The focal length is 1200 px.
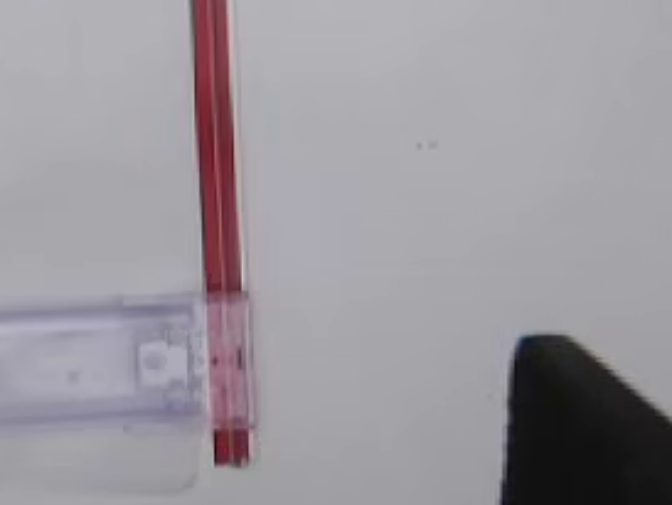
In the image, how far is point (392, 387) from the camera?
34.9 cm

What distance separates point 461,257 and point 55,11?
0.132 metres

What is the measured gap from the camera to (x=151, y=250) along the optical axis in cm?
33.2

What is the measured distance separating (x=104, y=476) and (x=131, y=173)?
8.6 centimetres

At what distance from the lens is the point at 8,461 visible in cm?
33.9

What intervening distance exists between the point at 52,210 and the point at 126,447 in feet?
0.229

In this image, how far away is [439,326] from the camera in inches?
13.66

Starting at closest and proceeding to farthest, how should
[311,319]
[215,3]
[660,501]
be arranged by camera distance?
[660,501], [215,3], [311,319]

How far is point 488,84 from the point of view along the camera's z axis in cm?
33.5

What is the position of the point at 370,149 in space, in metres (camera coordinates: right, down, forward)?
(0.010, -0.029, 0.334)

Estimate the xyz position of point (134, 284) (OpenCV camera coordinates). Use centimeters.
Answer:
(-5.6, 0.9, 33.3)

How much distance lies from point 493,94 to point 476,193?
28mm

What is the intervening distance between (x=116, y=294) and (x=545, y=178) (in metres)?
0.123

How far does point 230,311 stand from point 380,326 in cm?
4.2

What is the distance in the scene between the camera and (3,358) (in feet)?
1.092

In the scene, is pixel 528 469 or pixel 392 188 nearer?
pixel 528 469

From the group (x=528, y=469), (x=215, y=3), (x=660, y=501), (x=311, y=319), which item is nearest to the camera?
(x=660, y=501)

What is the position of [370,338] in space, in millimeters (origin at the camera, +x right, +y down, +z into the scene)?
(9, 24, 345)

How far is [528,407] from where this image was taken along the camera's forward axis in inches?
4.45

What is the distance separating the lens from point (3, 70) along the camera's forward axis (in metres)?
0.317

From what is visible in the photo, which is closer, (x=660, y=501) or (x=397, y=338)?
(x=660, y=501)

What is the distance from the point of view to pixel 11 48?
1.037 ft

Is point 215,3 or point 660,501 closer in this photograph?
point 660,501
